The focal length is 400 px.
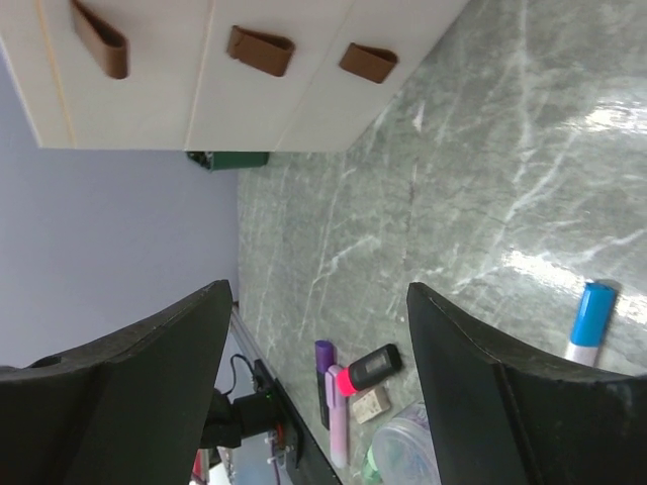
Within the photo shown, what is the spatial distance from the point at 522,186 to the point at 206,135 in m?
0.227

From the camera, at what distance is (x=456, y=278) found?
27.7cm

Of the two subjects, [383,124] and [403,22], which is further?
[383,124]

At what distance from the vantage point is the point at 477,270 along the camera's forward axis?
10.23 inches

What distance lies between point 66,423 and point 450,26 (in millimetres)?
289

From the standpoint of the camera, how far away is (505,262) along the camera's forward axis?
0.787 ft

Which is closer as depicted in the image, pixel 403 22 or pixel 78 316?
pixel 403 22

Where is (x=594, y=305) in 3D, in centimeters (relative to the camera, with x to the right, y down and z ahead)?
(12.6, 3.1, 18.8)

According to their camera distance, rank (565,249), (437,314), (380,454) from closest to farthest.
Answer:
(437,314)
(565,249)
(380,454)

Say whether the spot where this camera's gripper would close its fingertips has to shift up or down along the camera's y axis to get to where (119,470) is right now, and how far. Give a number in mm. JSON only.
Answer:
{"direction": "down", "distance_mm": 26}

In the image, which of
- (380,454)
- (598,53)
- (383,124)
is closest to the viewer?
(598,53)

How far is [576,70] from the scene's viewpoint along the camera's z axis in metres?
0.193

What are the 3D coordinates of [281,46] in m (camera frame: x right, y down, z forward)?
(-0.030, -0.116, 0.238)

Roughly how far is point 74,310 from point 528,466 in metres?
0.855

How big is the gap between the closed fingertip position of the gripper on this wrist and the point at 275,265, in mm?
465

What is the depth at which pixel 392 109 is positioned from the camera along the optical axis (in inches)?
12.71

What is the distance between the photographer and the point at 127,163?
2.331 feet

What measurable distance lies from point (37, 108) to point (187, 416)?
23.3 cm

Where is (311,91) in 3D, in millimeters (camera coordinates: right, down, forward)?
(-14, -109, 290)

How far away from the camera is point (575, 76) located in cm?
19.4

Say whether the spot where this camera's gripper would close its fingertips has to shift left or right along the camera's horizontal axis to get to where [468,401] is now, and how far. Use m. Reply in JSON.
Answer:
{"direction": "right", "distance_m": 0.034}

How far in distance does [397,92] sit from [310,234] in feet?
0.709

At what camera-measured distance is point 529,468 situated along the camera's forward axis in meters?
0.062

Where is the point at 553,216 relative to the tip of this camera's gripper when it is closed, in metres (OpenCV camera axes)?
(0.124, -0.031, 0.061)

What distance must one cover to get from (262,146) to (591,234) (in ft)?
0.827

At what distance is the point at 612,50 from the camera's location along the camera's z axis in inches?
7.04

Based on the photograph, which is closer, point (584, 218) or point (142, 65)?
point (584, 218)
